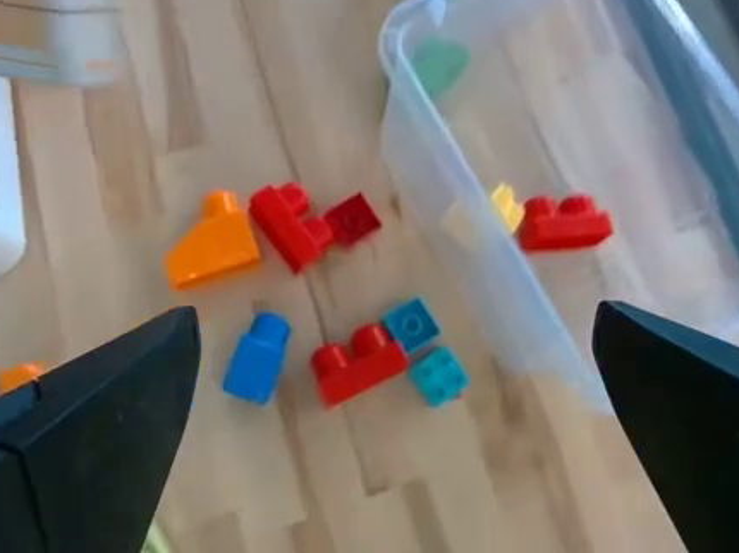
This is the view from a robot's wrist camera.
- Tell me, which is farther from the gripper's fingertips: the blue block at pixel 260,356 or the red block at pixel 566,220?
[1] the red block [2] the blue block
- [1]
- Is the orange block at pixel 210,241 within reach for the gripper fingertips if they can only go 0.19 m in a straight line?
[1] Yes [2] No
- [2]
